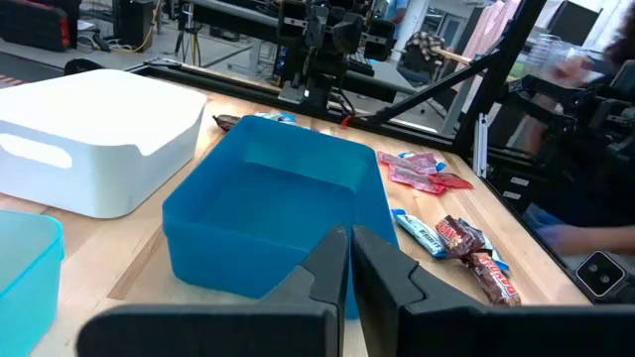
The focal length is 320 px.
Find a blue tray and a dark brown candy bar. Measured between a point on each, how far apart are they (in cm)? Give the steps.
Blue tray: at (285, 181), depth ~ 43.6 cm
Dark brown candy bar: at (497, 287), depth ~ 32.3 cm
Gap in the image plane ~ 25.0 cm
Depth gap = 43.6 - 32.3 = 11.3 cm
Total distance = sqrt(gap in the image plane**2 + depth gap**2) = sqrt(25.0**2 + 11.3**2) = 27.4 cm
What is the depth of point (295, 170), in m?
0.462
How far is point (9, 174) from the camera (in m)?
0.274
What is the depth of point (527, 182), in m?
0.781
